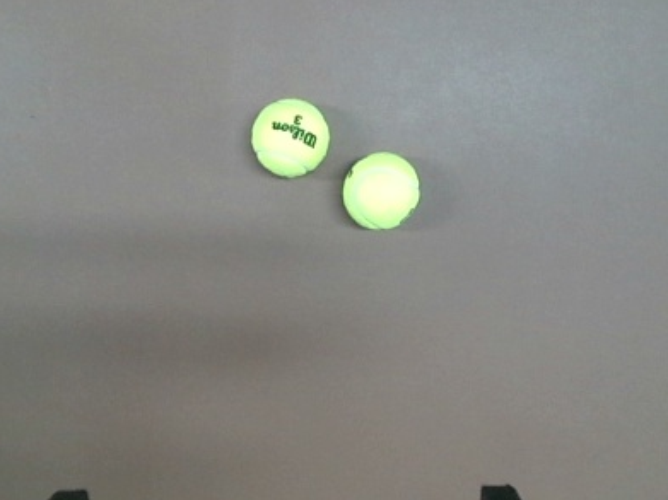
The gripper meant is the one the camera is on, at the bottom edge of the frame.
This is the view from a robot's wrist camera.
Q: by how far is the printed ball seen at [289, 139] above or below the gripper axis in the wrist cam image
[millimeters]
A: up by 114
Q: What's the approach-axis offset to the printed ball seen at [289, 139] from the fingertips? [millimeters]
A: 412
